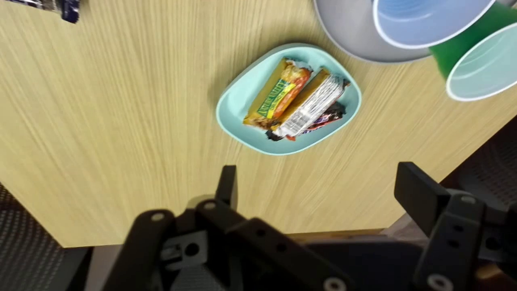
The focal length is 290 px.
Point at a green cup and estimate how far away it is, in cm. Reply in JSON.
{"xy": [483, 66], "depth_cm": 31.5}
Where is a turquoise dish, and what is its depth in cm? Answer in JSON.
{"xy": [239, 94], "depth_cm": 41.7}
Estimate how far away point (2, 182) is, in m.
0.503
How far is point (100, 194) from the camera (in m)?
0.570
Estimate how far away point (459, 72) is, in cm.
32.2
